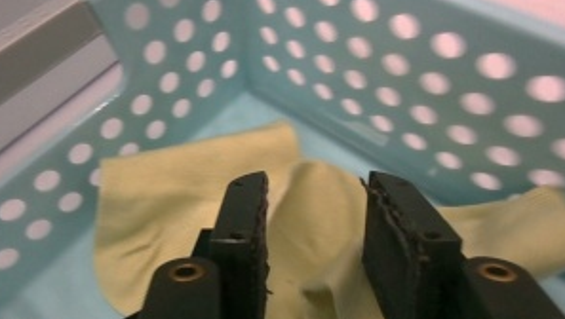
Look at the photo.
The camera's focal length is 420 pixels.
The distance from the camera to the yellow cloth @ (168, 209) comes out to 15.8 cm.
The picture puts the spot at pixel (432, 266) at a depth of 7.5 cm.
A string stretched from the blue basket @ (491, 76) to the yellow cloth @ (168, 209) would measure 11.9 cm.
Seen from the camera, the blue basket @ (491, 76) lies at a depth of 12.2 cm.
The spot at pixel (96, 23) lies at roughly 13.8 cm from the camera.
